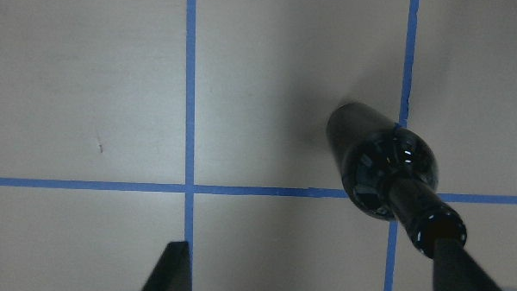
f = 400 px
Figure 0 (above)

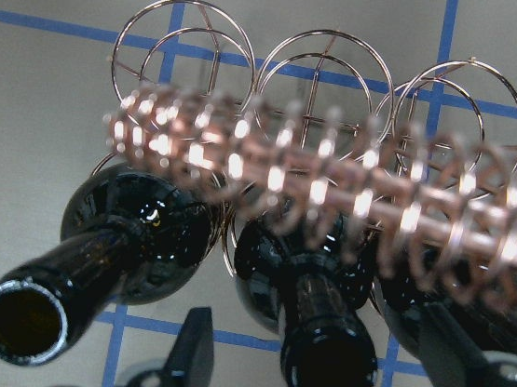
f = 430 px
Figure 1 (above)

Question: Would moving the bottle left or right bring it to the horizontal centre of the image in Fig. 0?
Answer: Left.

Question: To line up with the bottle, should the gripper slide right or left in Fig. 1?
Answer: Left.

